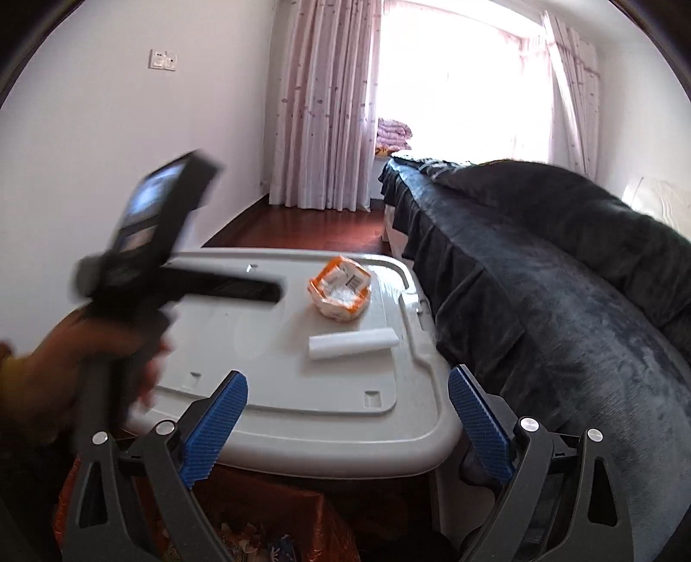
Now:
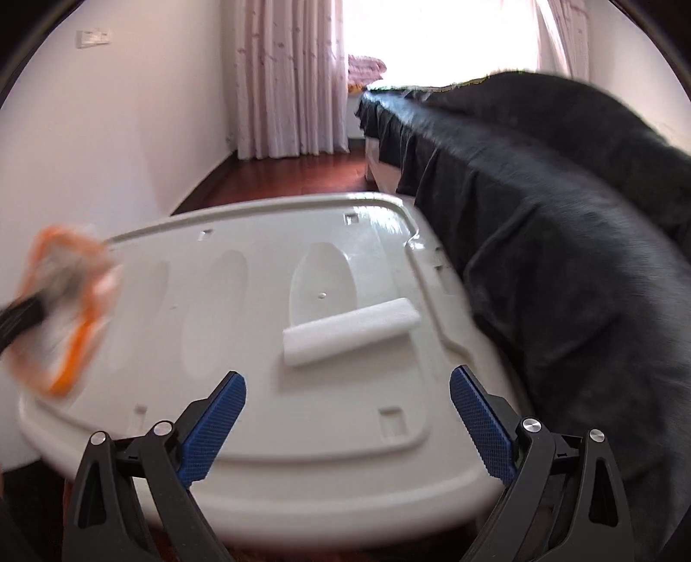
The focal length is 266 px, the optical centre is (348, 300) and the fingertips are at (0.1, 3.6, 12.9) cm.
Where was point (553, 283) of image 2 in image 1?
[489, 321]
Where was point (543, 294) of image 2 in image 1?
[483, 329]
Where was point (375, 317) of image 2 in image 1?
[370, 337]
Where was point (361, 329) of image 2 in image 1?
[360, 343]
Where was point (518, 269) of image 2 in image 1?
[469, 314]
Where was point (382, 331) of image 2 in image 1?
[373, 345]
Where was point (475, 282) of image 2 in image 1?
[441, 323]
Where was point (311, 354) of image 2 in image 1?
[327, 353]
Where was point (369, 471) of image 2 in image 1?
[353, 425]
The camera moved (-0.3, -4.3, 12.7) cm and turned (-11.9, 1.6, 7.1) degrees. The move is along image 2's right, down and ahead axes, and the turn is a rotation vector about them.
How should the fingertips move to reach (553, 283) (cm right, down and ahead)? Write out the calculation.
Same point in image 1: (489, 321)
Lens distortion: too large to triangulate
Depth ≈ 16.7 cm
Right of the camera ≈ 16.5 cm
Down from the camera ≈ -1.3 cm
Offset = (right, down, depth) − fingertips = (16.5, -1.3, 16.7) − (0.1, 3.6, 12.9) = (16.4, -4.9, 3.8) cm
Would closing now pinch that exact spot? no
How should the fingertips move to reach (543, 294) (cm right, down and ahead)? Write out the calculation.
Same point in image 1: (483, 329)
Lens distortion: too large to triangulate
Depth ≈ 17.9 cm
Right of the camera ≈ 16.4 cm
Down from the camera ≈ -0.5 cm
Offset = (right, down, depth) − fingertips = (16.4, -0.5, 17.9) − (0.1, 3.6, 12.9) = (16.3, -4.1, 5.0) cm
Would closing now pinch that exact spot? no
